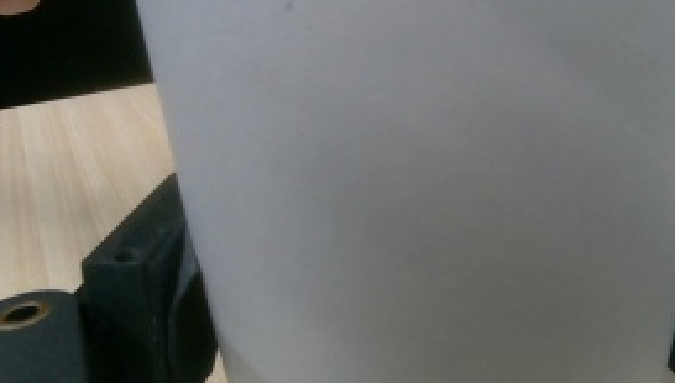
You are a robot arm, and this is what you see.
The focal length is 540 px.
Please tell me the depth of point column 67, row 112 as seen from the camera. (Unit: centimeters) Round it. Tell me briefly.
Point column 67, row 112 has a depth from the camera of 42 centimeters.
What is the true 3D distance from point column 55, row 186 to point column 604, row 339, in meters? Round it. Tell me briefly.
The Euclidean distance from point column 55, row 186 to point column 604, row 339 measures 0.33 meters.
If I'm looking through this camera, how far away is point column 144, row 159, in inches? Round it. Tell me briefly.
The z-distance from the camera to point column 144, row 159 is 13 inches.
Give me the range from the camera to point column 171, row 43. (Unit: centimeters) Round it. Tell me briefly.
Point column 171, row 43 has a depth from the camera of 5 centimeters.
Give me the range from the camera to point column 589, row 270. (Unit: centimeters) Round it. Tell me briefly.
Point column 589, row 270 has a depth from the camera of 5 centimeters.
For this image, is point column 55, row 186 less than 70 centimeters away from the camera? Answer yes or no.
yes
